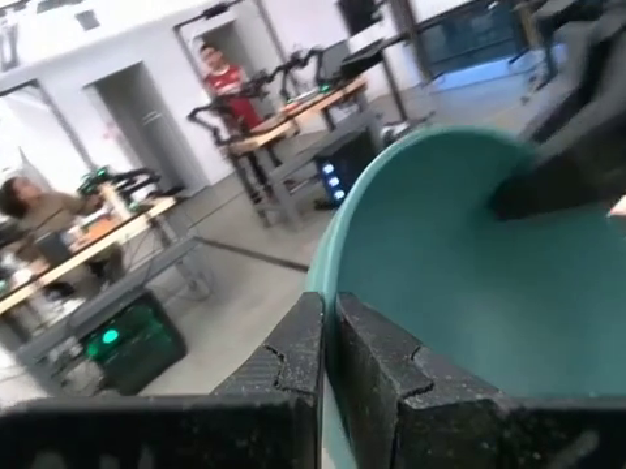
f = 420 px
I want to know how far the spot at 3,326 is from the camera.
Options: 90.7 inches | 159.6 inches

90.7 inches

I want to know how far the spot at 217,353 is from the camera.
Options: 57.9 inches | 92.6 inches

92.6 inches

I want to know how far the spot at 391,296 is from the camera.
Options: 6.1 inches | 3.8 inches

6.1 inches

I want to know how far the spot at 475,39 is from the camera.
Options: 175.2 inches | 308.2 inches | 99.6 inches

175.2 inches

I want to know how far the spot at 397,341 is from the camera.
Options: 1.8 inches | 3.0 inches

3.0 inches

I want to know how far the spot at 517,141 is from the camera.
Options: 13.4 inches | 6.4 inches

6.4 inches

